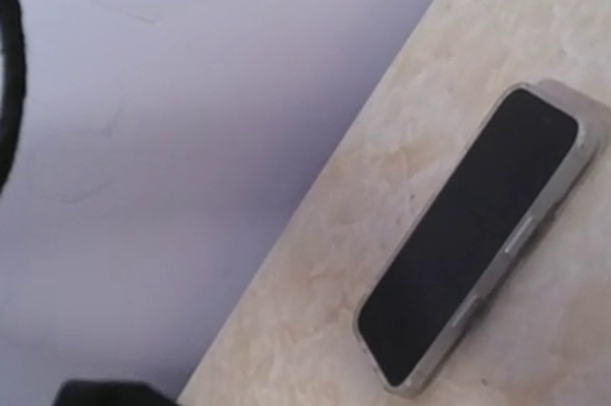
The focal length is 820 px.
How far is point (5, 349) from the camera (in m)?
0.581
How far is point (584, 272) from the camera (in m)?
0.318
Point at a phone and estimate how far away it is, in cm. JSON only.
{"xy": [544, 131], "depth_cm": 35.2}
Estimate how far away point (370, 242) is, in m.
0.461
